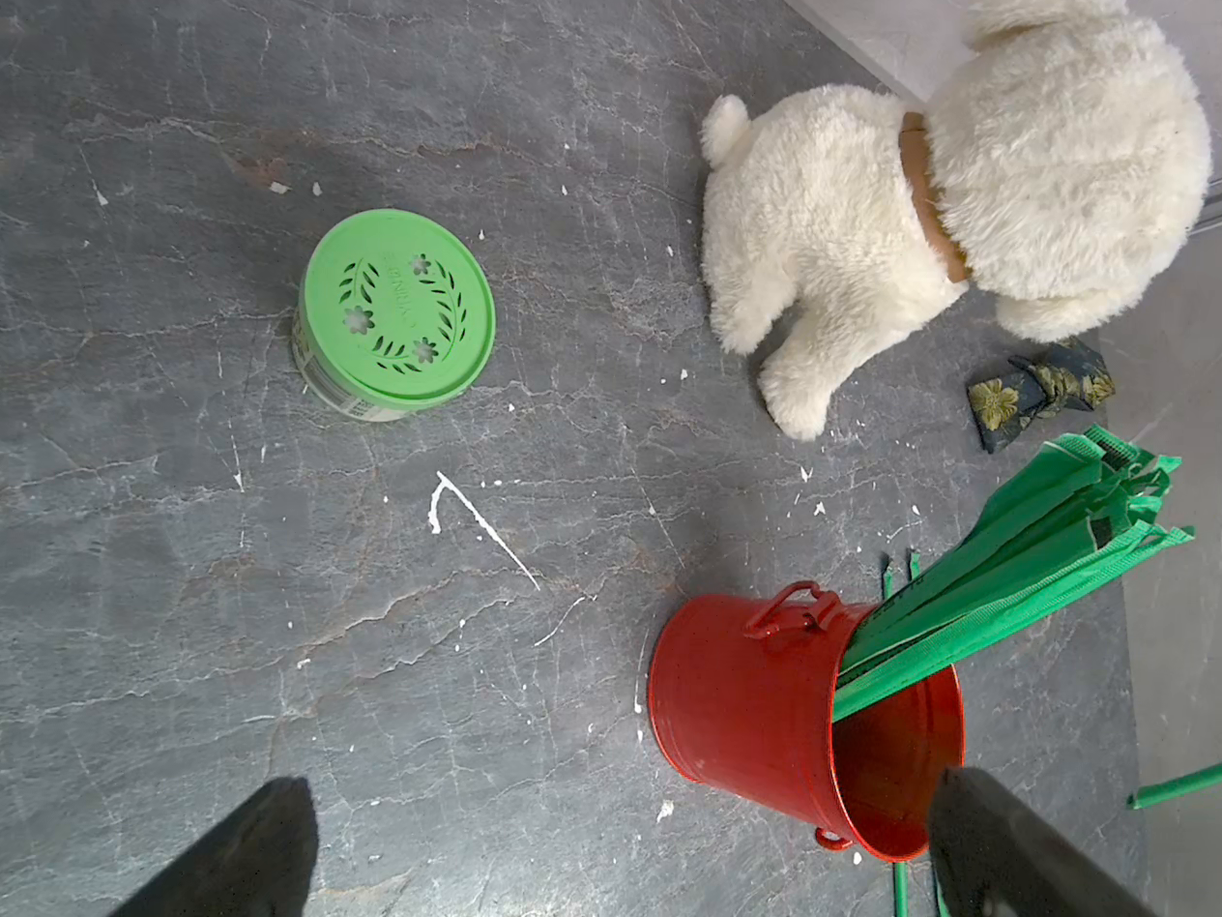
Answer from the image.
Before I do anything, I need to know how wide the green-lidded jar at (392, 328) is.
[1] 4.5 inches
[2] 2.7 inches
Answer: [2]
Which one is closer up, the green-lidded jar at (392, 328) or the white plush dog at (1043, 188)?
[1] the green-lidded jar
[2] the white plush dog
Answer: [1]
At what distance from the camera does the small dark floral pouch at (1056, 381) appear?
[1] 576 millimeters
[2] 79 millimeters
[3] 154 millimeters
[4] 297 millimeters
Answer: [1]
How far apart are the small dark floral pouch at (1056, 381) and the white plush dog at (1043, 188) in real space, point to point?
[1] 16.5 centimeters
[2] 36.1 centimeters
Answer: [2]
